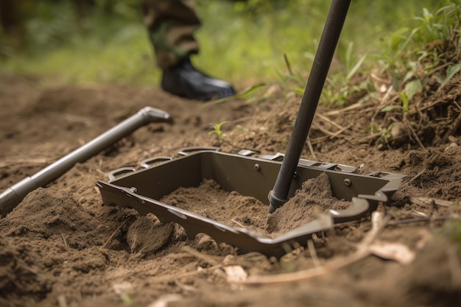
Prompt: Which is farther out, the dead stick on ground @ (331,264) or the black rubber boot @ (194,83)?
Response: The black rubber boot.

Prompt: Is the dead stick on ground @ (331,264)'s width bigger than 0.027 meters? Answer yes or no.
Response: No.

